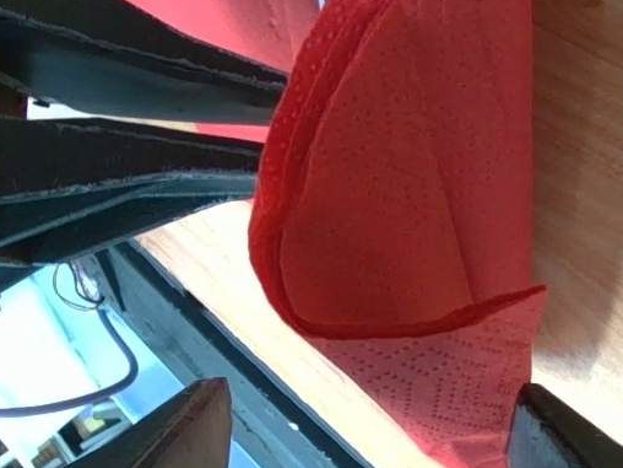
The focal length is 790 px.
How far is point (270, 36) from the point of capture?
0.696ft

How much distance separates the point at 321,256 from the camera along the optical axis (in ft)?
0.398

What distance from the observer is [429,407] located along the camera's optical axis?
13.6cm

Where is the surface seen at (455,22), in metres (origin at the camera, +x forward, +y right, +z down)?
(0.113, 0.021, -0.030)

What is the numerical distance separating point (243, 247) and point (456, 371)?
209mm

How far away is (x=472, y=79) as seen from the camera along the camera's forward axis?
11.9 centimetres

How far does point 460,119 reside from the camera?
12.1 cm

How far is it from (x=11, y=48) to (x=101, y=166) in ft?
0.092

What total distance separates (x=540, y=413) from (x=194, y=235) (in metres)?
0.277

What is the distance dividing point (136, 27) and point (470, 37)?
7.1 cm

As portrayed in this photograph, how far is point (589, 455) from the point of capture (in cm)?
9.7

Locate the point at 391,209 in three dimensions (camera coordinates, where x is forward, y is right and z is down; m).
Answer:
(0.122, 0.013, -0.004)

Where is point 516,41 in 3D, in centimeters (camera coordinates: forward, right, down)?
(12.3, 3.2, -3.0)

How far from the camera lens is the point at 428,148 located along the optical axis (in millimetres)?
120

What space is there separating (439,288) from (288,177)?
0.034 meters

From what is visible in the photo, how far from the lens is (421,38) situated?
0.112 m

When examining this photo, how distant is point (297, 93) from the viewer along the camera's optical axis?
114 millimetres

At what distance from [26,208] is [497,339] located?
0.104m
